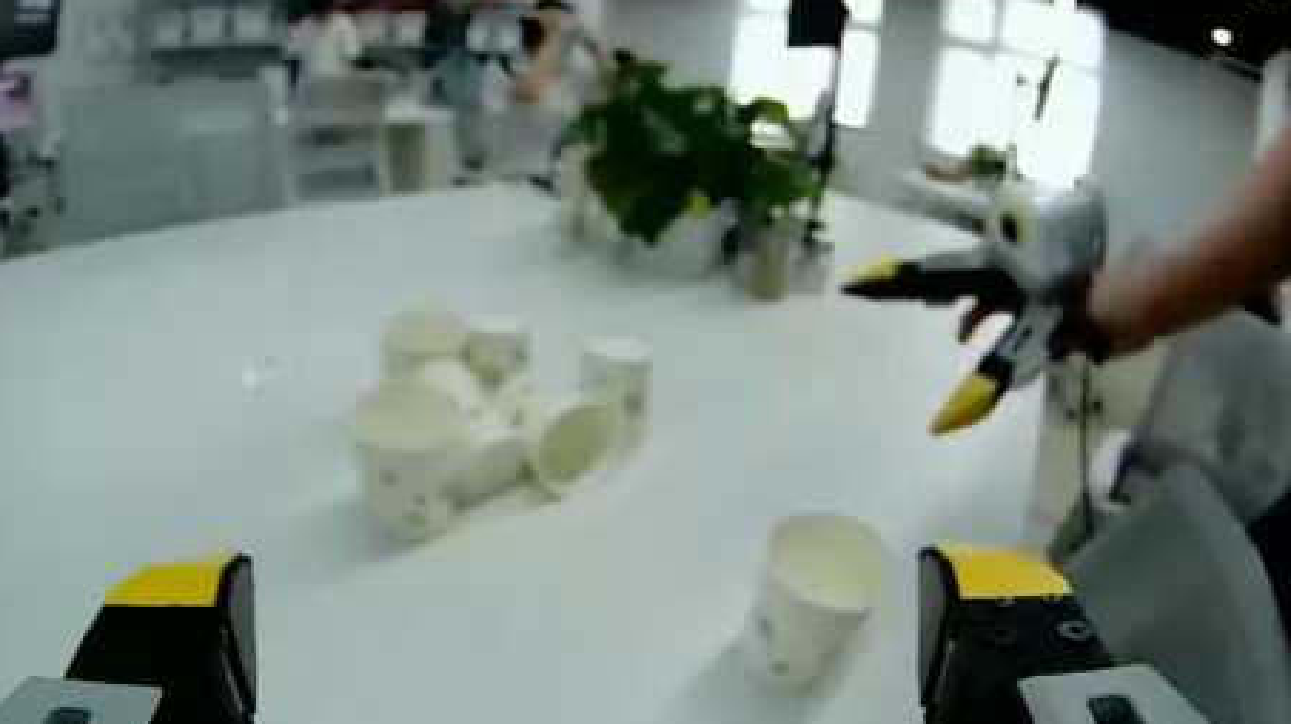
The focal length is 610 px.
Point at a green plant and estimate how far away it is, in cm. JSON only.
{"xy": [671, 146], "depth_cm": 75.6}
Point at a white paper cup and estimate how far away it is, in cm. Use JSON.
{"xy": [822, 585], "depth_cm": 24.3}
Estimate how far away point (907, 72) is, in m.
4.448
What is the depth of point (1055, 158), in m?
3.491
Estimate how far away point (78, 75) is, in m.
3.234
